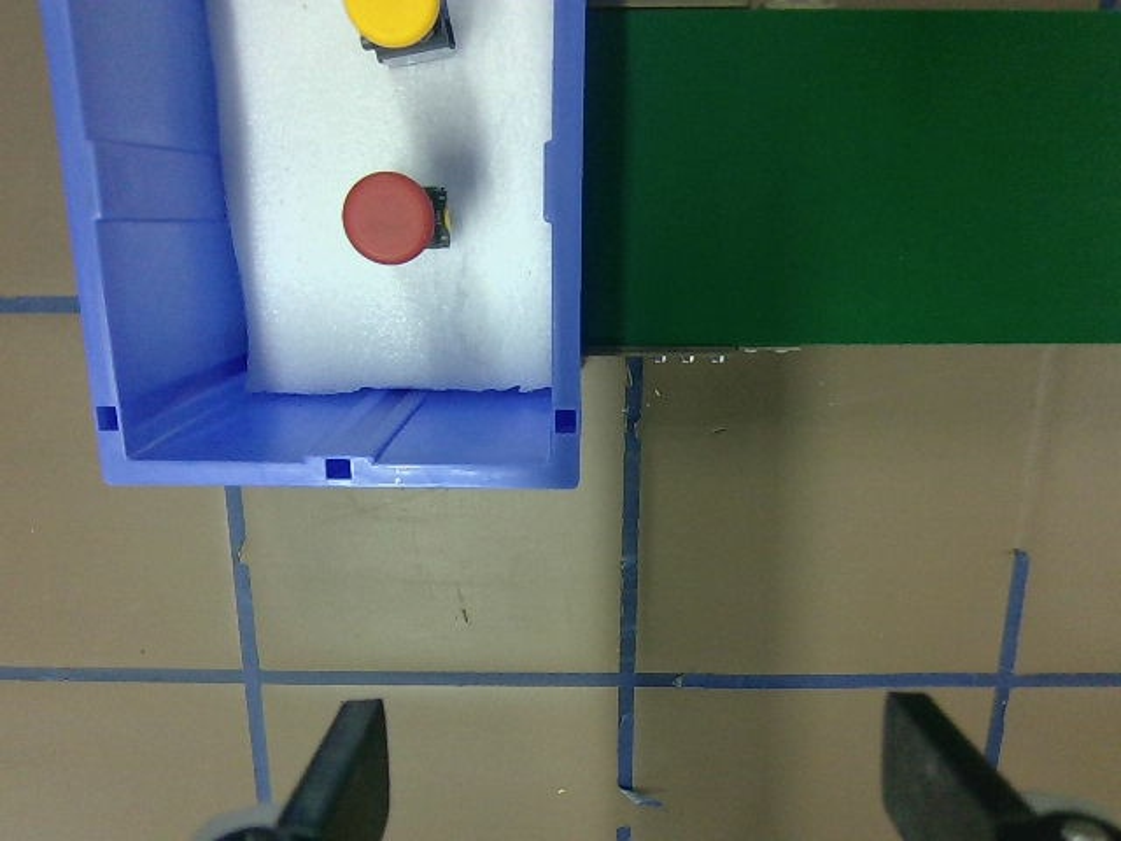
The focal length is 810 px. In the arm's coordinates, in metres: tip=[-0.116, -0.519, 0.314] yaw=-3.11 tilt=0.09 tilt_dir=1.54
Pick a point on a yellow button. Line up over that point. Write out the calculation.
Yellow button: pixel (382, 30)
Where the gripper would land: (593, 409)
Error right in the image ≈ -0.084 m
Error up in the image ≈ 0.178 m
Image right, in the arm's axes = (cos(yaw), sin(yaw)) = (cos(-3.11), sin(-3.11)) = (-1.000, -0.032)
Image up, in the arm's axes = (-sin(yaw), cos(yaw)) = (0.032, -1.000)
Move = error right × image right + error up × image up = -0.084 × (-1.000, -0.032) + 0.178 × (0.032, -1.000) = (0.090, -0.175) m
Target = tip + move = (-0.116, -0.519) + (0.090, -0.175) = (-0.026, -0.694) m
Distance to move = √(0.090² + (-0.175)²) = 0.197 m
Lined up to begin with (within 0.02 m)? 0.197 ≥ 0.02, so no
